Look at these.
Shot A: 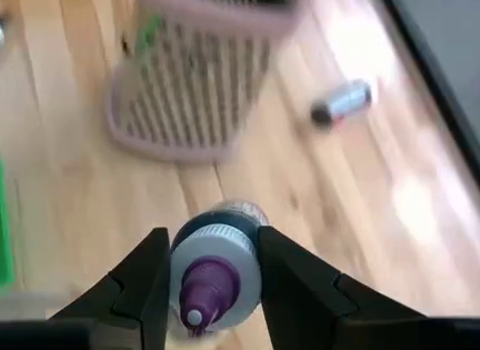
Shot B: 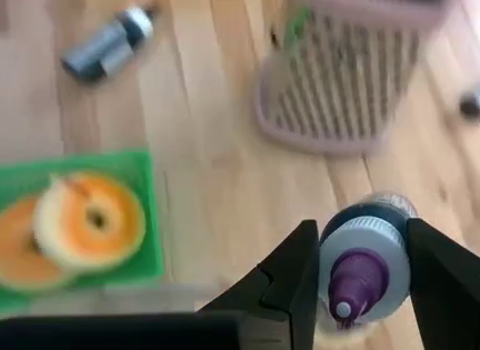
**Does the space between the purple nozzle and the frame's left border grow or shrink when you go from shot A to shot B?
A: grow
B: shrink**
A: grow

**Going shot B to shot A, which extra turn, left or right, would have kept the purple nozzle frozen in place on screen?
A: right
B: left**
B: left

